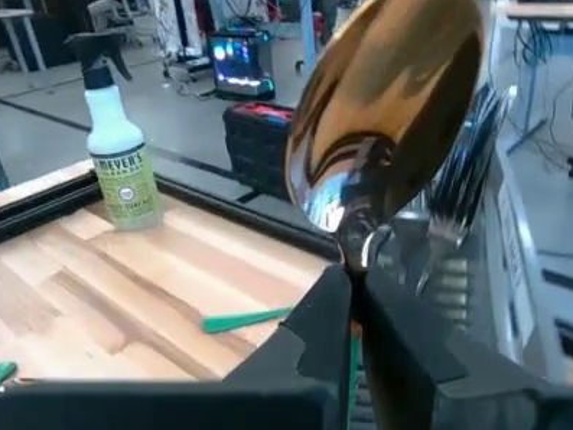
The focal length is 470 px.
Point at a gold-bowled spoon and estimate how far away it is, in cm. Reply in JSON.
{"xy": [394, 94], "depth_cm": 10.2}
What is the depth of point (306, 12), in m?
3.25
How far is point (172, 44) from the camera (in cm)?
459.5
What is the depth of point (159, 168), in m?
2.63
